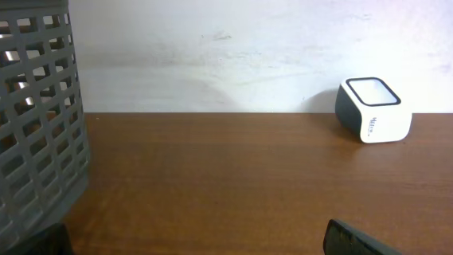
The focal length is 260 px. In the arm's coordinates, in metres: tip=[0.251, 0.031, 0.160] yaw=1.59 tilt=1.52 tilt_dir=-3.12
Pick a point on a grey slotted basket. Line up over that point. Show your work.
Grey slotted basket: at (17, 154)
Going straight down, the gripper lands: below the image
Offset right in the image ≈ -0.184 m
Offset up in the image ≈ 0.151 m
Image right, in the arm's axes = (cos(yaw), sin(yaw)) = (cos(1.59), sin(1.59)) = (-0.019, 1.000)
Image up, in the arm's axes = (-sin(yaw), cos(yaw)) = (-1.000, -0.019)
Move = offset right × image right + offset up × image up = -0.184 × (-0.019, 1.000) + 0.151 × (-1.000, -0.019) = (-0.148, -0.187) m
Target = tip + move = (0.251, 0.031) + (-0.148, -0.187) = (0.103, -0.156) m
Distance to move = √((-0.148)² + (-0.187)²) = 0.238 m
Lined up before moving (within 0.02 m)? 0.238 ≥ 0.02, so no
